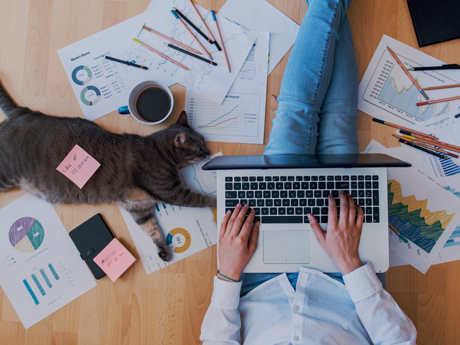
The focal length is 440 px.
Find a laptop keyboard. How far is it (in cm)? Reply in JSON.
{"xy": [300, 196], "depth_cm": 91.3}
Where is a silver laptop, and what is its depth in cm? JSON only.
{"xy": [301, 198], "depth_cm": 91.3}
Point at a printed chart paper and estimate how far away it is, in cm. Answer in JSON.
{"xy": [33, 258], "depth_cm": 109.2}
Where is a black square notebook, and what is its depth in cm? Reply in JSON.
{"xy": [443, 12], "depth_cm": 111.8}
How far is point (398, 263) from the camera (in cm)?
108.0
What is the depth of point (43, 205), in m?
1.101
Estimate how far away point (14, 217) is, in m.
1.102
